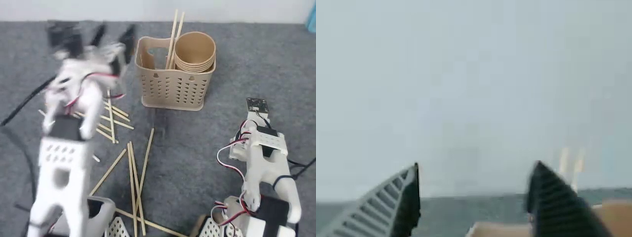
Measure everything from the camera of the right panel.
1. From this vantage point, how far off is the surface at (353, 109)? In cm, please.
42.4
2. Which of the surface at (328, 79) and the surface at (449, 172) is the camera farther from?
surface at (449, 172)
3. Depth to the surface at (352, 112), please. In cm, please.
42.5
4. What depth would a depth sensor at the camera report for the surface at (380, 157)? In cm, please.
45.7
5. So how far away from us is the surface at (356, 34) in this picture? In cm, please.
38.0
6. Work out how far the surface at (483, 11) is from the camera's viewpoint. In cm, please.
40.2
